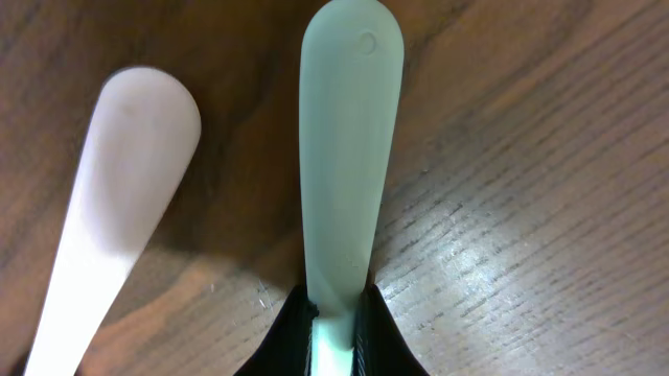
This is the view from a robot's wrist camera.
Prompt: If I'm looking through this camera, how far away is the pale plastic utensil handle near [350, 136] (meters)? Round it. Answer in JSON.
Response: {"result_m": 0.08}

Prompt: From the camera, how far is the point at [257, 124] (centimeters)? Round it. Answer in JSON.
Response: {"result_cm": 8}

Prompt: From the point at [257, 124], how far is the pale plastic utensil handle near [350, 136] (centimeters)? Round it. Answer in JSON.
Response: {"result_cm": 2}

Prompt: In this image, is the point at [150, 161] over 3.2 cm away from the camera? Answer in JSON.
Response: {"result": true}

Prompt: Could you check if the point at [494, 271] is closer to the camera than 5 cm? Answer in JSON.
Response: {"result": false}

